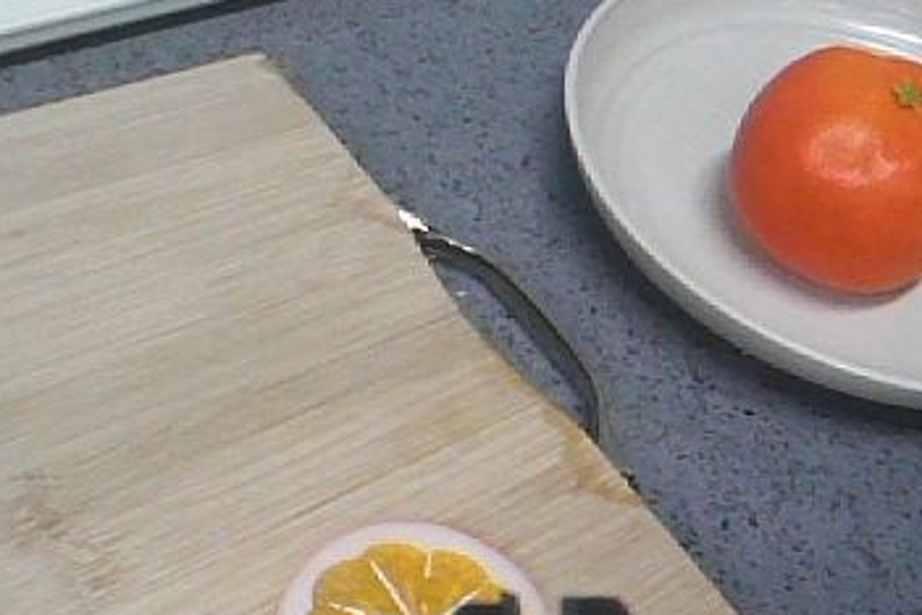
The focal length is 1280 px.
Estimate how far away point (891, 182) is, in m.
0.349
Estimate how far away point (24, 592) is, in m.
0.263
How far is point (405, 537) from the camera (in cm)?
28.5
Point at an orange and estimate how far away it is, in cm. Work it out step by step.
Pixel: (855, 161)
Edges: (803, 274), (910, 61)
Size in pixels = √((910 − 803)² + (274 − 61)²) = 238 px
Physical size ≈ 6.8 cm
Depth = focal length × physical size ÷ size in pixels = 1280 × 6.8 ÷ 238 = 36.6 cm
